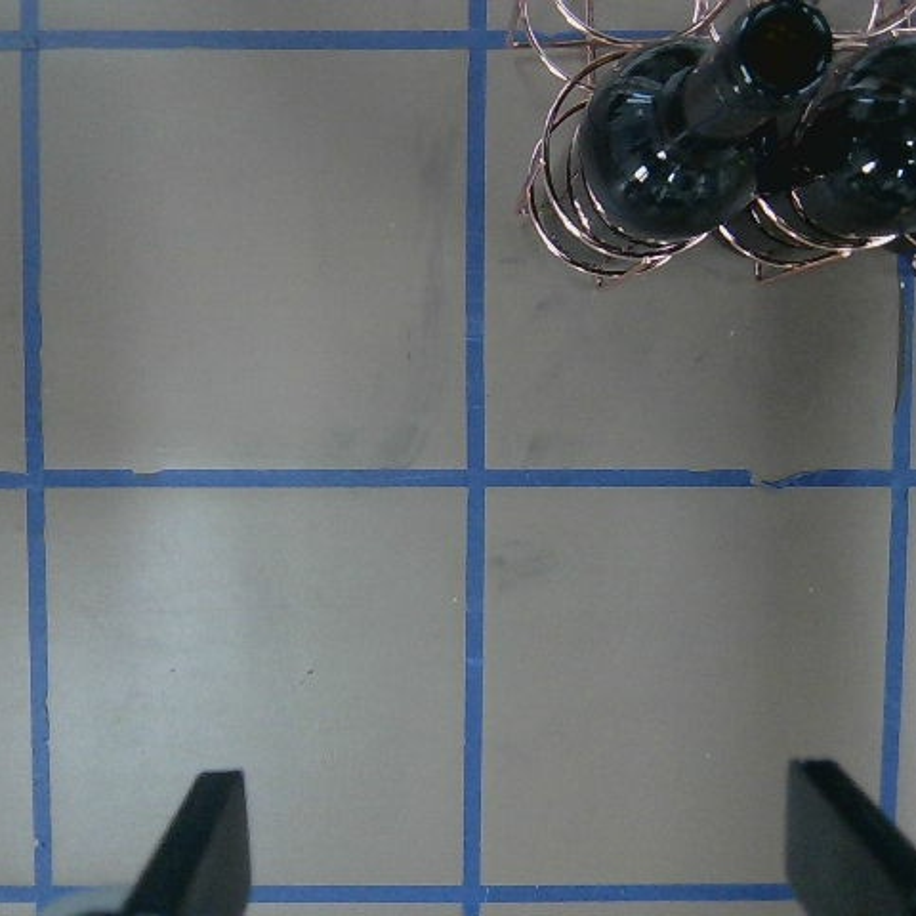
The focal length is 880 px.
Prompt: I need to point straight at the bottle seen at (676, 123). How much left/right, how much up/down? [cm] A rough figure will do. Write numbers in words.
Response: right by seven centimetres / up by sixteen centimetres

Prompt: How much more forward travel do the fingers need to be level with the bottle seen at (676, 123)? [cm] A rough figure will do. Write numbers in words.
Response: fifteen centimetres

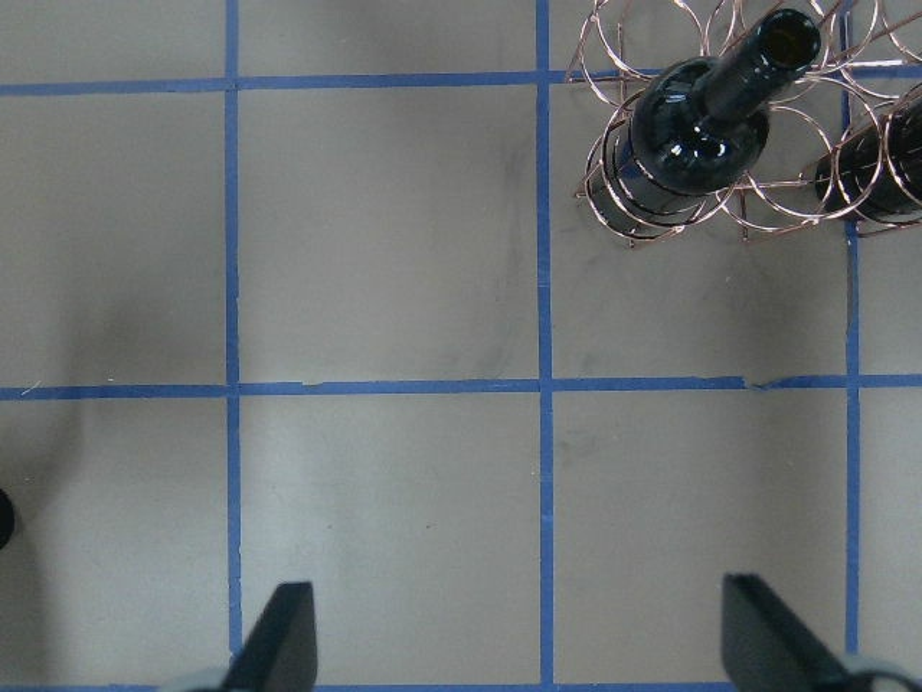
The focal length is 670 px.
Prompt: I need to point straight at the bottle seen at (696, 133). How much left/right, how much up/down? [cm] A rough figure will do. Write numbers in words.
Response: right by eleven centimetres / up by fifteen centimetres

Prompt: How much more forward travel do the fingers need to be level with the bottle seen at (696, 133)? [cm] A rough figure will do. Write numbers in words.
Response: nineteen centimetres

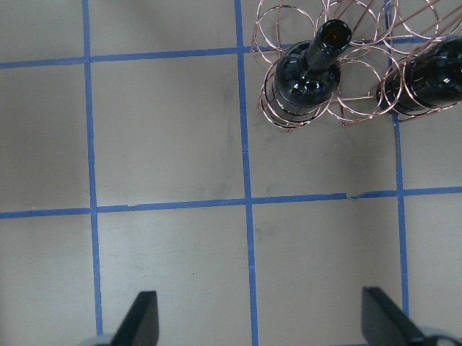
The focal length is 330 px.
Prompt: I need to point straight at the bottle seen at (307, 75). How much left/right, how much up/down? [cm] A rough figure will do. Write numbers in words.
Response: right by six centimetres / up by fourteen centimetres

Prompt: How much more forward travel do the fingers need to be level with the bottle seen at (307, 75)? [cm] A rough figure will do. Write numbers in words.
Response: twenty centimetres

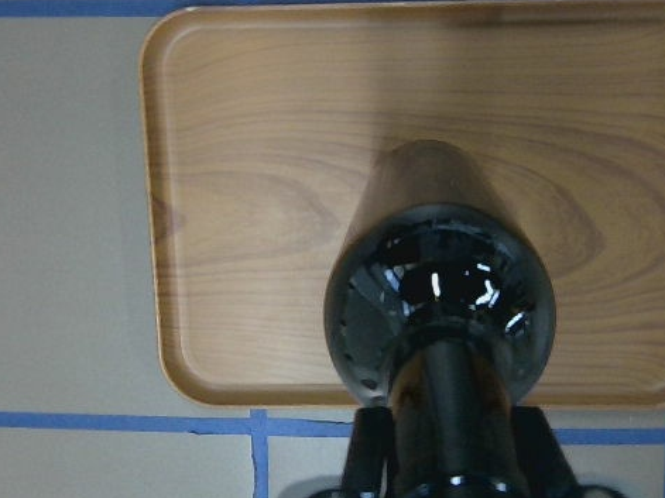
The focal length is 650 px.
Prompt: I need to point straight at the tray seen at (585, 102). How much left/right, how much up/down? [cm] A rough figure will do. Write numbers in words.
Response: right by nine centimetres / up by ten centimetres

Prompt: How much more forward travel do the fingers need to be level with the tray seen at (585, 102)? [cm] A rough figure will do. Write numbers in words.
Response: twenty centimetres

